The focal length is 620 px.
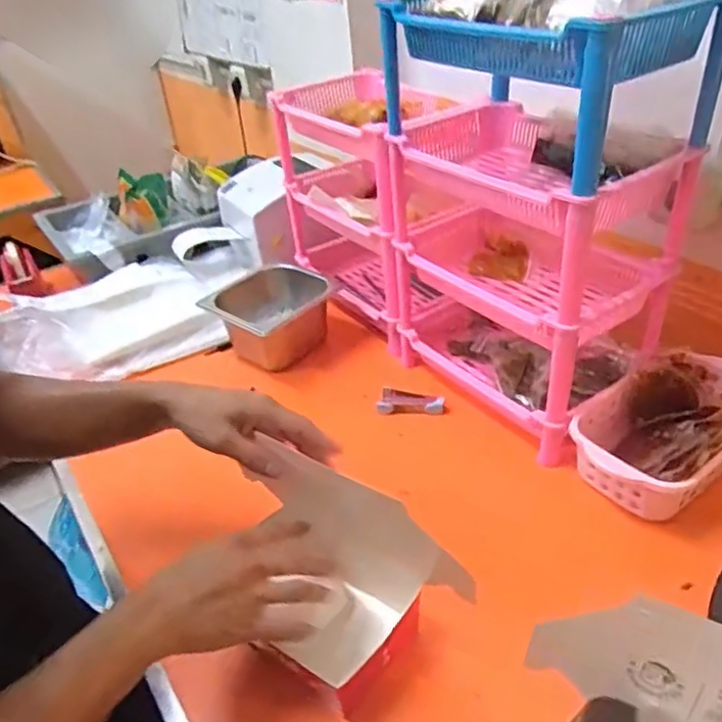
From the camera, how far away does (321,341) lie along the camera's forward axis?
981 mm

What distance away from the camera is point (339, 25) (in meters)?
1.070

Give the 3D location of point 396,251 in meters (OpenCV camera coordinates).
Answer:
(0.048, -0.142, 0.824)

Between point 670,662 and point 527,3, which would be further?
point 527,3

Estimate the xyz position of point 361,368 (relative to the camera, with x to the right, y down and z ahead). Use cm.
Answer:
(0.1, 1.2, 94.2)

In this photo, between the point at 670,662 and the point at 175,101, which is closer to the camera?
the point at 670,662

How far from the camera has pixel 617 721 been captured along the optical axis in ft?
1.367

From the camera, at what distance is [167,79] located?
2.196 metres

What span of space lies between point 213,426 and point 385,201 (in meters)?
0.385

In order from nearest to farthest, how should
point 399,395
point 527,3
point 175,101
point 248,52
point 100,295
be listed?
1. point 527,3
2. point 399,395
3. point 100,295
4. point 248,52
5. point 175,101

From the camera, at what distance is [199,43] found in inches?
67.22

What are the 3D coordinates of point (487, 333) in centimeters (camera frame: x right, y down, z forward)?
(18.9, -4.0, 92.5)

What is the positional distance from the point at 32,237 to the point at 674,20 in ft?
4.996

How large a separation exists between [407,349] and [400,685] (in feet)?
1.574

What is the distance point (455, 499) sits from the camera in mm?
711

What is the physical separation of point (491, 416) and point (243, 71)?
1178mm

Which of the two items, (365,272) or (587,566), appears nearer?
(587,566)

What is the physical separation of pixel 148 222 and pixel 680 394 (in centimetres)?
94.9

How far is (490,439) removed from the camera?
798 millimetres

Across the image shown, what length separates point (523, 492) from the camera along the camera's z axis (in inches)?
28.79

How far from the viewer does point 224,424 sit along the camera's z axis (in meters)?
0.561

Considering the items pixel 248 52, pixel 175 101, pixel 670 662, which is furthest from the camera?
pixel 175 101

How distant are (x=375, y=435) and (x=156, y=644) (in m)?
0.405
